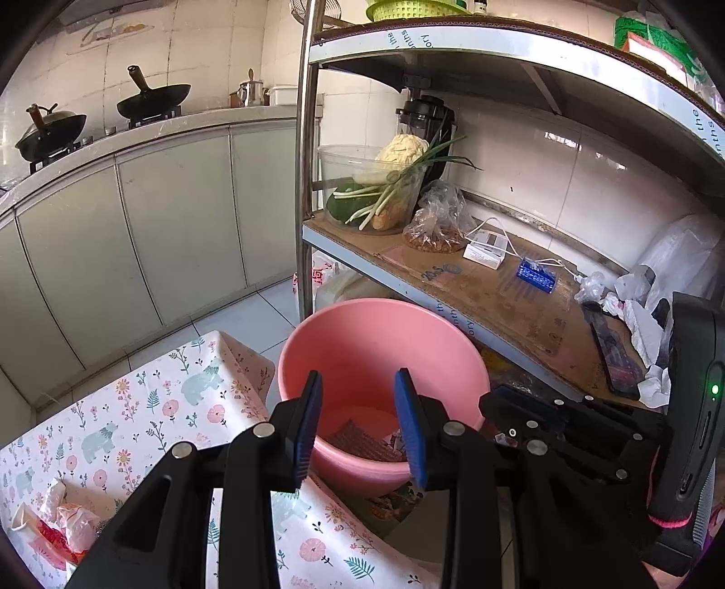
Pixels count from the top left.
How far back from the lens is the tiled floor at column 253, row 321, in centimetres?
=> 105 cm
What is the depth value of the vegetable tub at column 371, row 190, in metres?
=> 0.47 m
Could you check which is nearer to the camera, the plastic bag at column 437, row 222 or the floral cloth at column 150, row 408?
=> The floral cloth
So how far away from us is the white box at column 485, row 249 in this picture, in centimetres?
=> 44 cm
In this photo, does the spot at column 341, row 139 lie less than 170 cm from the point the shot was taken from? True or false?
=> True
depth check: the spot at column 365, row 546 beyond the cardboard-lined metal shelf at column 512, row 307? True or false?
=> False
